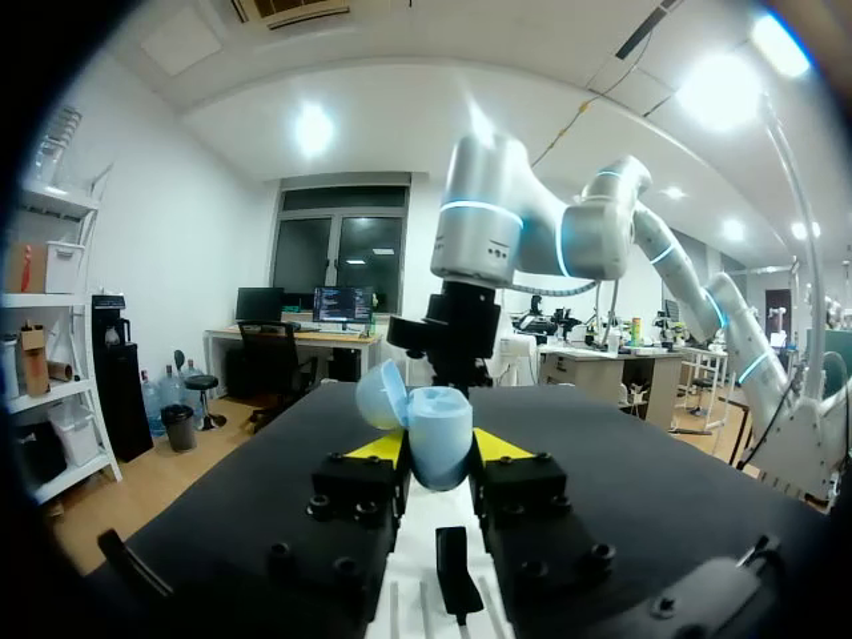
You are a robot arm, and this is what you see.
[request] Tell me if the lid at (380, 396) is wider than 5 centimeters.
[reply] no
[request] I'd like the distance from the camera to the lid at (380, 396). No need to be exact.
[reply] 12 centimeters
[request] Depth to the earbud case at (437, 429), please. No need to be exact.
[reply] 11 centimeters
